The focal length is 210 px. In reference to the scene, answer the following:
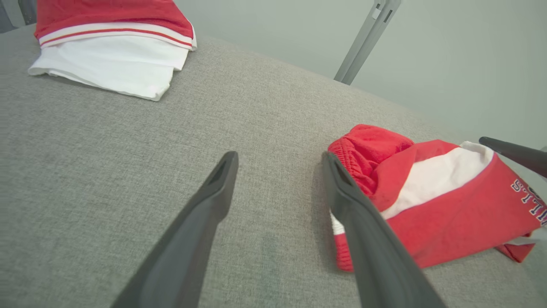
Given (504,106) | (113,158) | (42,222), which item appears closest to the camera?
(42,222)

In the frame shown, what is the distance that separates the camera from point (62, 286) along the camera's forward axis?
0.096 metres

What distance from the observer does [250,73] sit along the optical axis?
28.9 centimetres

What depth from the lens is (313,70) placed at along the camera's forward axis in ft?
2.083

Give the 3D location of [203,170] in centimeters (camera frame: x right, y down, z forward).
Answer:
(-5.4, 1.8, 16.0)

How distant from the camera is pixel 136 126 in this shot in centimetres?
16.8

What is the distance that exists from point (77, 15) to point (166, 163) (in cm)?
19.4

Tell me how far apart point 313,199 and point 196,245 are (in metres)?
0.127

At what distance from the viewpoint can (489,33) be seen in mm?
562

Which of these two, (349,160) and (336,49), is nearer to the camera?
(349,160)

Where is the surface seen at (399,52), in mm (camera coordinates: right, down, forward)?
(372, -280, 607)

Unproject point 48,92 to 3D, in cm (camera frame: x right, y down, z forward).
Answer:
(-18.8, -4.6, 16.4)

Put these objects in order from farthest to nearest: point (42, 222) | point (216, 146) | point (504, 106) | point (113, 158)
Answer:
point (504, 106) > point (216, 146) > point (113, 158) > point (42, 222)

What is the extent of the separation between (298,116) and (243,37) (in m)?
0.441

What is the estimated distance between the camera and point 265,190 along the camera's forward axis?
0.546ft

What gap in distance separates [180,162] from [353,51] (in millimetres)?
607

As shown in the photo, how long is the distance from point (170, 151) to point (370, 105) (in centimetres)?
31.7

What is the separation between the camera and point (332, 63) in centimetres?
62.4

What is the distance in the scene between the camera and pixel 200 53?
0.284 meters

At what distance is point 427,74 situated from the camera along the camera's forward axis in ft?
2.116

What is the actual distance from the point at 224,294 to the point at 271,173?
0.301ft

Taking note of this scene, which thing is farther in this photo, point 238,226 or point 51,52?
point 51,52

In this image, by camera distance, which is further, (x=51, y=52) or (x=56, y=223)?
(x=51, y=52)
